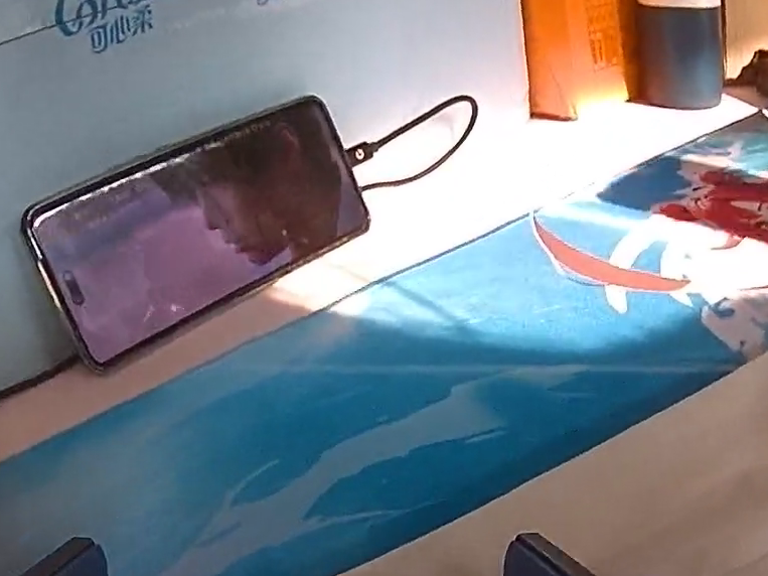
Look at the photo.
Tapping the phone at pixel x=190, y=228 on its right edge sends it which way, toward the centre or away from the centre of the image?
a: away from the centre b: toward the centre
a
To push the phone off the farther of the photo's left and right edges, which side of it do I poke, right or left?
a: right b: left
b
